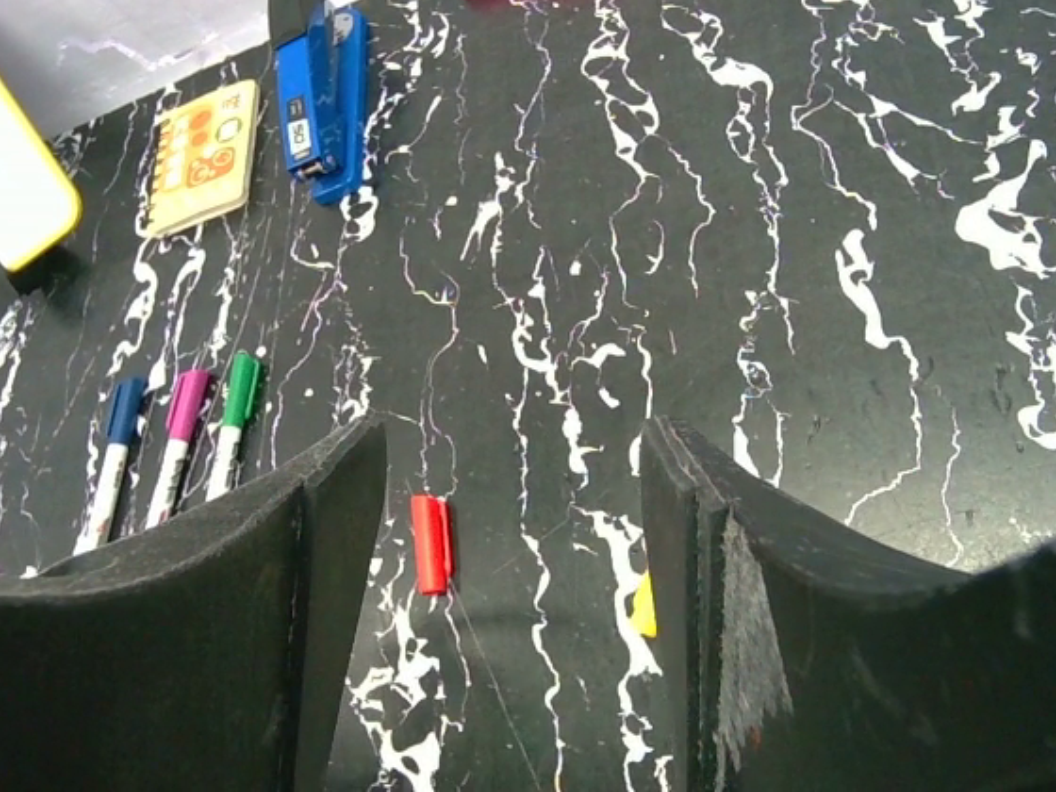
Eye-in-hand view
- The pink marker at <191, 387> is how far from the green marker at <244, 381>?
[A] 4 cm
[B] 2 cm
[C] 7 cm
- A
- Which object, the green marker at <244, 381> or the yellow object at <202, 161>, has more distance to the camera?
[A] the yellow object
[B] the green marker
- A
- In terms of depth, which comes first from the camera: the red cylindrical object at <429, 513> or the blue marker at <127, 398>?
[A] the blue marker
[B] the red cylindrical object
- B
